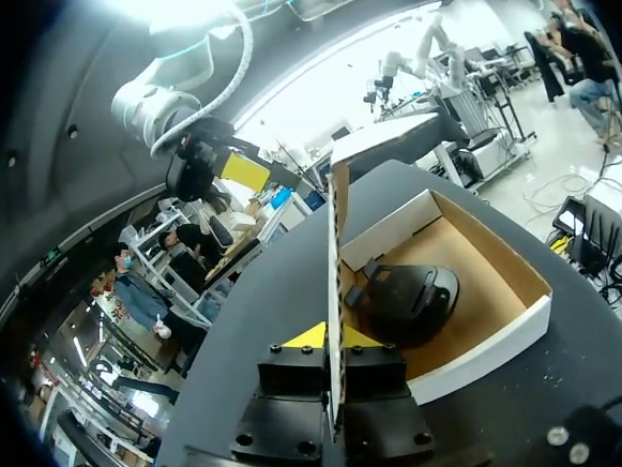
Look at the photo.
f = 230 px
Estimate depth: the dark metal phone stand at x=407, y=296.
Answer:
168 millimetres.
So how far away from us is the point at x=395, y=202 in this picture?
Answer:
388 millimetres.
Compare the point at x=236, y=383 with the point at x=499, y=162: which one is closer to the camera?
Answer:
The point at x=236, y=383.
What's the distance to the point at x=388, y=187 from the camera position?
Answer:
472 millimetres.
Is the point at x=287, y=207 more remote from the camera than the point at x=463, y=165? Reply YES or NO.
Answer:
YES.
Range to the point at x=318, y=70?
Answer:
3731 millimetres.
